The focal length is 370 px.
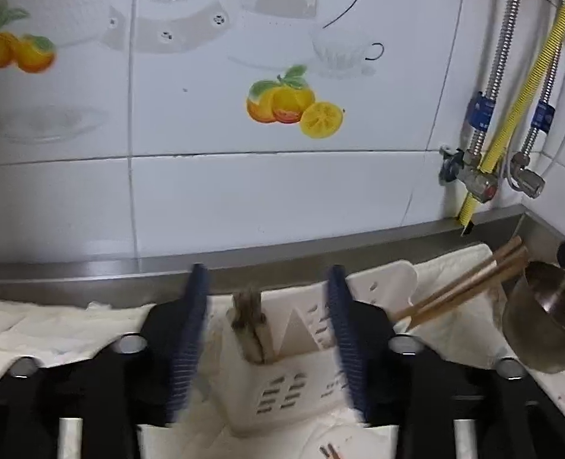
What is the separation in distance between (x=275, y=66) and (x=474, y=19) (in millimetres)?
255

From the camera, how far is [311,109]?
326 millimetres

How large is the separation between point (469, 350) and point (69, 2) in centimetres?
59.2

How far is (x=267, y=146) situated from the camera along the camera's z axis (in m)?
0.333

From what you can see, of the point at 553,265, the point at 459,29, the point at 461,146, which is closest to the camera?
the point at 459,29

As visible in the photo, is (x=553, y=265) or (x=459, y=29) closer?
(x=459, y=29)

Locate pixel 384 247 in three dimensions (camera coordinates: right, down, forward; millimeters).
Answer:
(127, 25, 448)

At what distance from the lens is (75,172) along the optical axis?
275mm

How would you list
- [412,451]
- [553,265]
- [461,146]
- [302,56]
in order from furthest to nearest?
[553,265], [461,146], [302,56], [412,451]

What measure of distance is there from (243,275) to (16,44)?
304 millimetres

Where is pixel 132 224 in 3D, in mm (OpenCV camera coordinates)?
(-141, -3, 326)

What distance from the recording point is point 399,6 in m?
0.293

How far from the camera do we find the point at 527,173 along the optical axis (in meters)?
0.444

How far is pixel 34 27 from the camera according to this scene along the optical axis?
0.193m

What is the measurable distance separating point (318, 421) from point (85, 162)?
1.103ft

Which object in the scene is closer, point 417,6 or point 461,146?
point 417,6

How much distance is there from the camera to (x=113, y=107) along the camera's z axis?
257mm

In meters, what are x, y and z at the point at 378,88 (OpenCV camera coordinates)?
(0.098, -0.139, 0.339)

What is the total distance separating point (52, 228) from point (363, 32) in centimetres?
34.5

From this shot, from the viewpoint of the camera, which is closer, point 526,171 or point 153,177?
point 153,177

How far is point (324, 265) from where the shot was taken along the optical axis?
1.376 ft

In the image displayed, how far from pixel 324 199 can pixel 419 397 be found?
335mm

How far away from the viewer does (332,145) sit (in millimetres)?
358
